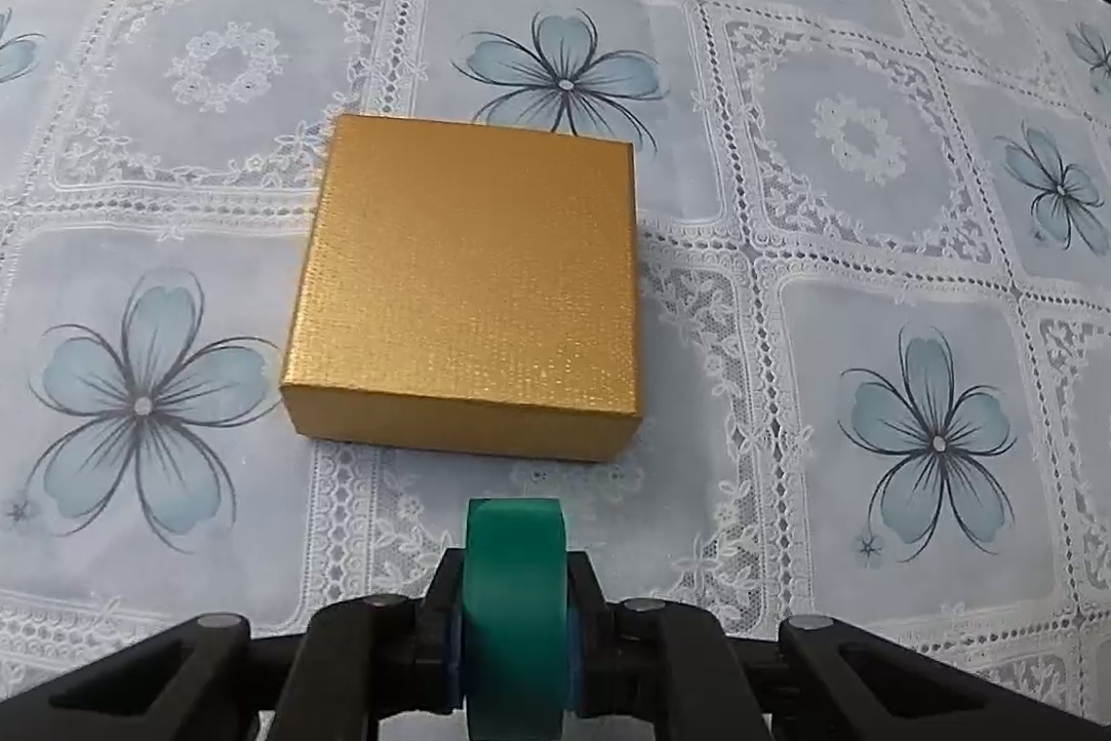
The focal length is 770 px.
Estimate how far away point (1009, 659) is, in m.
0.204
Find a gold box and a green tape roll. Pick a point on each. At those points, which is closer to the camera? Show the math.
Gold box: pixel (465, 295), depth ≈ 18.2 cm
Green tape roll: pixel (516, 647), depth ≈ 11.5 cm
Comparison: 11.5 < 18.2
Closer to the camera: green tape roll
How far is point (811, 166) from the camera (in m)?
0.266
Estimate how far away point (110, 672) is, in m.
0.080
